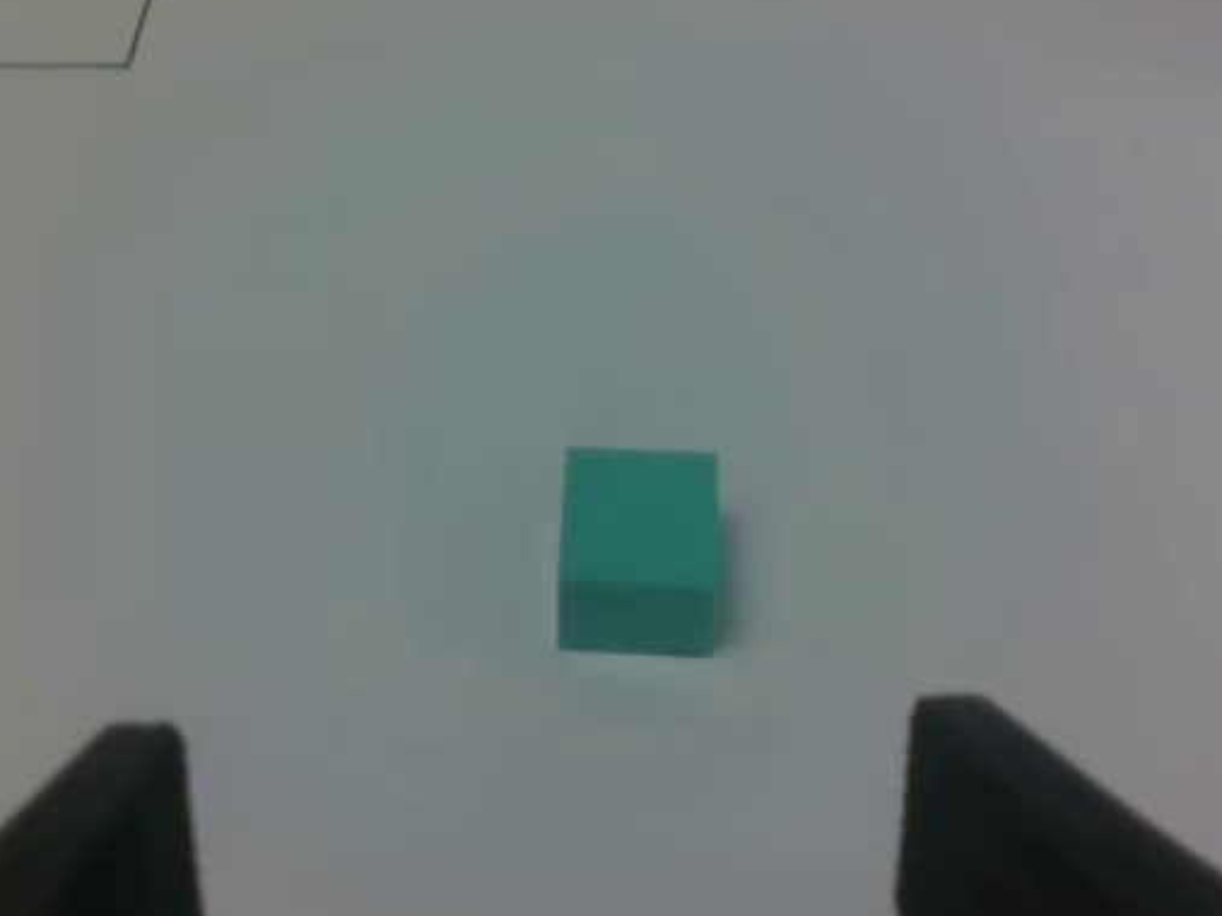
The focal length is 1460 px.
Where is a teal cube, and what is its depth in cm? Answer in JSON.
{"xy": [639, 550], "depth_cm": 36.9}
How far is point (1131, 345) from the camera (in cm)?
44.6
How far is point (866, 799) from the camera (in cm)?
36.5
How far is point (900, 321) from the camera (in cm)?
45.5
